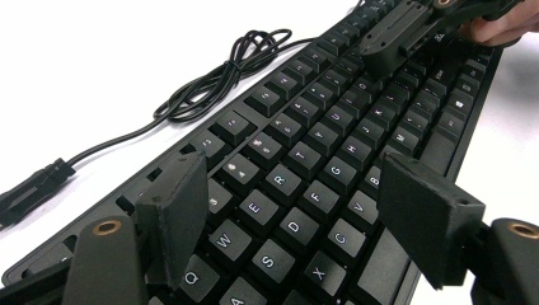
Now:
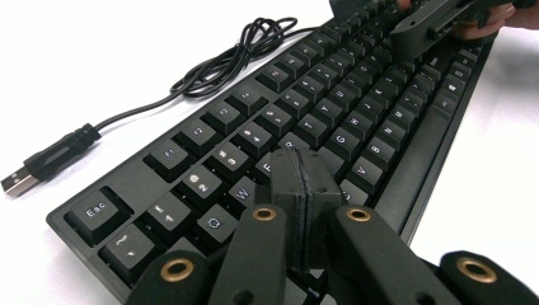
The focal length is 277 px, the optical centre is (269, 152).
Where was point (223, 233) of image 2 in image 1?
[199, 290]
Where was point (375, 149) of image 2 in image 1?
[374, 180]
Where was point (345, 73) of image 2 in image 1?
[341, 91]
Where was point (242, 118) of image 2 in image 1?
[227, 149]
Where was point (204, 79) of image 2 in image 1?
[190, 101]
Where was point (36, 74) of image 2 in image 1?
[11, 100]
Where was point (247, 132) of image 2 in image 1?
[231, 166]
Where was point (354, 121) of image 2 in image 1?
[350, 148]
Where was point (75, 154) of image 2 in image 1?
[45, 193]
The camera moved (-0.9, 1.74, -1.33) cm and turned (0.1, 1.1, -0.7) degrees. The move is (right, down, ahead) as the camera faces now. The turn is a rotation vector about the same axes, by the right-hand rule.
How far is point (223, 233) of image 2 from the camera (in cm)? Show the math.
Match in image 1: (199, 290)
Lens distortion: small
Without the rotation = (199, 290) rotated by (-0.1, -1.1, 0.7) degrees = (192, 290)
Disparity in y = 290 − 233 = 57 px
Pixels from centre = 290 − 152 = 138 px
Depth = (focal length × move down − pixels from centre × move ahead) ÷ disparity = (277 × 1.74 − 138 × (-1.33)) ÷ 57 = (481.98 − (-183.54)) ÷ 57 = 665.52 ÷ 57 = 11.7 cm
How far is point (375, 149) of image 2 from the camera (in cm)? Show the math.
Match in image 1: (374, 180)
Lens distortion: small
Without the rotation = (374, 180) rotated by (-0.1, -1.1, 0.7) degrees = (368, 182)
Disparity in y = 182 − 149 = 33 px
Pixels from centre = 182 − 152 = 30 px
Depth = (focal length × move down − pixels from centre × move ahead) ÷ disparity = (277 × 1.74 − 30 × (-1.33)) ÷ 33 = (481.98 − (-39.9)) ÷ 33 = 521.88 ÷ 33 = 15.8 cm
